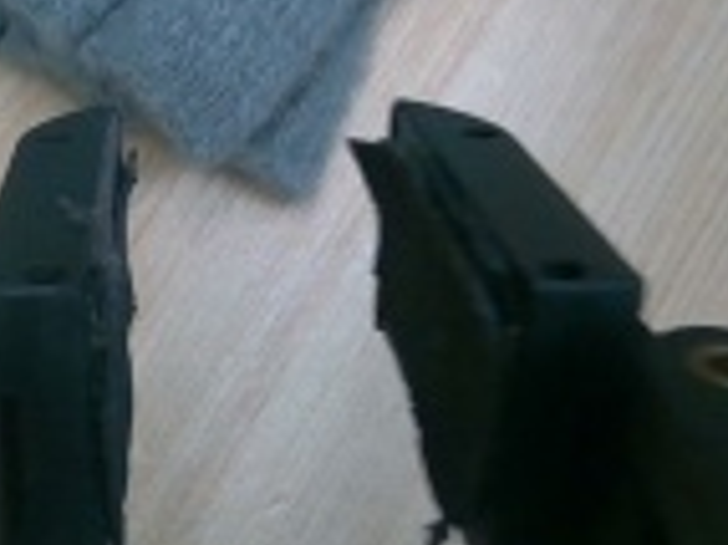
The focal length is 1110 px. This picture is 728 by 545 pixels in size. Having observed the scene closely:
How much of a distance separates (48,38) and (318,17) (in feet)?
0.124

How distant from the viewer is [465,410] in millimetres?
87

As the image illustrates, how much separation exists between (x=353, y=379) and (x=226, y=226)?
2.9cm

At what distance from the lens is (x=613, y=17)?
0.599 feet

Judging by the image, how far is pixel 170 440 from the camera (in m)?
0.150

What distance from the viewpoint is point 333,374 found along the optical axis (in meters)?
0.160

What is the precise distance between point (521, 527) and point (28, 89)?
0.305ft

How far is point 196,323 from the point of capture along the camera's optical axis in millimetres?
153

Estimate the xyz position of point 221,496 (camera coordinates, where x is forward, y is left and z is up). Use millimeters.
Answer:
(153, 20, -31)

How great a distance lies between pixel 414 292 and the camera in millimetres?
98

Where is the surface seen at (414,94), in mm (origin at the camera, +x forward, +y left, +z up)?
(168, -7, 27)

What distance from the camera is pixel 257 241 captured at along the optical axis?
6.17 inches

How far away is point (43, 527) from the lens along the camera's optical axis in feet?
0.262

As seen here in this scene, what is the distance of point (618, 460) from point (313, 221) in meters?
0.084

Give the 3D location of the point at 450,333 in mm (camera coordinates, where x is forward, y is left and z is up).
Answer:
(90, -6, -5)

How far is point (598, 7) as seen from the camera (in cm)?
18.2

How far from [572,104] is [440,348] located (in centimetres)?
9.6

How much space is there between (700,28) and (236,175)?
83 mm
